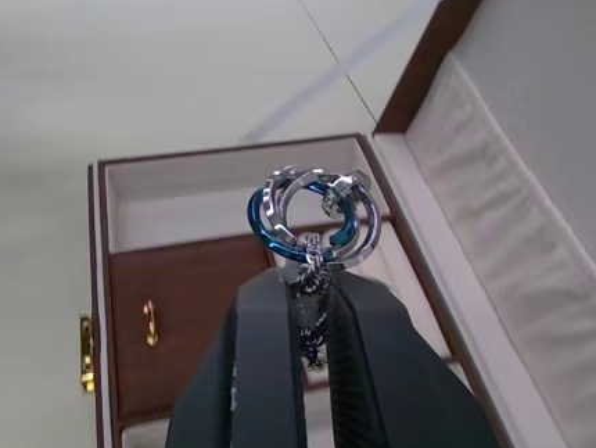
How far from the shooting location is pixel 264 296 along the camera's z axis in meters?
0.08

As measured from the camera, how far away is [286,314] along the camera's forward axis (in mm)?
78

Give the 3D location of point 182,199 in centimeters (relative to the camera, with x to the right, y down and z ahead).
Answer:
(-6.7, -1.4, 31.2)

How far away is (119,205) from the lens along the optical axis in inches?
11.75

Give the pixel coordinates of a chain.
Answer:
[308,217]

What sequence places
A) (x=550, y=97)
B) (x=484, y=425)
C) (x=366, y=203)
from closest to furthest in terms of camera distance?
(x=484, y=425), (x=366, y=203), (x=550, y=97)

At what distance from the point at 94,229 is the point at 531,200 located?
209 millimetres

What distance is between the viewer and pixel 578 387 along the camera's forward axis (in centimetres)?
23.4

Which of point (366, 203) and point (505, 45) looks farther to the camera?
point (505, 45)

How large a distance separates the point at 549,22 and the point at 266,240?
7.79 inches

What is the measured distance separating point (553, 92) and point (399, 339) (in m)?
0.21

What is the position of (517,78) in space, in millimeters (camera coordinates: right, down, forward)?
(102, -68, 261)

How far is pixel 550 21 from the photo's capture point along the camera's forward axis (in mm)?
242

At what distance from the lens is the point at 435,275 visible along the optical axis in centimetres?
27.9

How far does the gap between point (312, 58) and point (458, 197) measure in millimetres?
240

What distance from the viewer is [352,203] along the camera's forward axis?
11.7 cm

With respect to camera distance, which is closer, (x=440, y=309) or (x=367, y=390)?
(x=367, y=390)

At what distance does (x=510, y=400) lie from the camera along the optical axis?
0.810 ft
